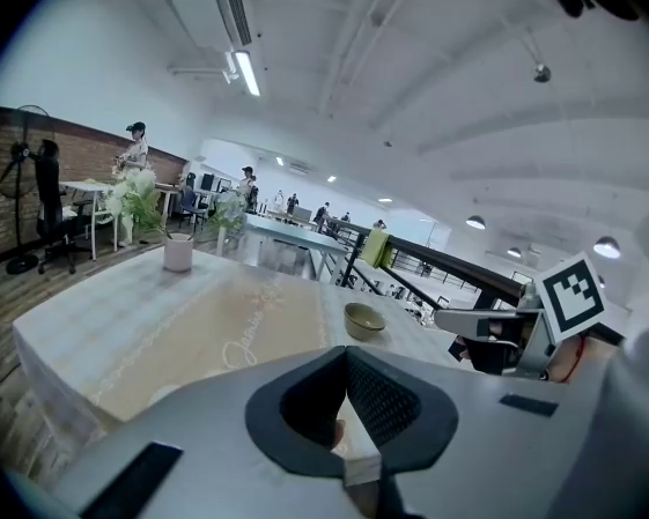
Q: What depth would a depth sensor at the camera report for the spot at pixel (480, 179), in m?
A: 3.16 m
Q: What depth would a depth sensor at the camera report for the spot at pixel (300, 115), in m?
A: 3.21 m
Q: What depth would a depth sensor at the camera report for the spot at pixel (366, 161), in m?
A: 3.63 m
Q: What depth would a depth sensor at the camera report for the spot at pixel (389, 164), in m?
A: 3.61 m
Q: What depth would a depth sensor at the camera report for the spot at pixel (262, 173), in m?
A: 4.74 m
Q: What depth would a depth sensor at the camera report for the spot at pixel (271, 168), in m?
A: 4.72 m
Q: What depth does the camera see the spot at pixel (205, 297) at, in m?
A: 0.37 m
